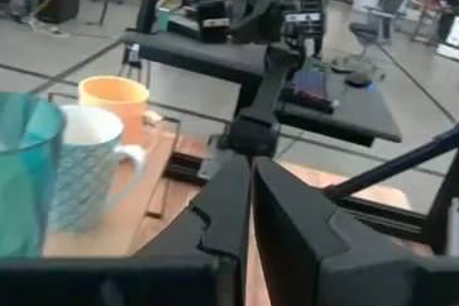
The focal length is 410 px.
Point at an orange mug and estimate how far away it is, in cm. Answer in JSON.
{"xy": [118, 95], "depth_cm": 53.0}
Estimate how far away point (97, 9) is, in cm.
542.3
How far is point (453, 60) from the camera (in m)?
5.848
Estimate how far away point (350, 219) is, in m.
0.070
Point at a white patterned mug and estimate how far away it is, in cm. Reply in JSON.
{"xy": [92, 149], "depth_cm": 35.6}
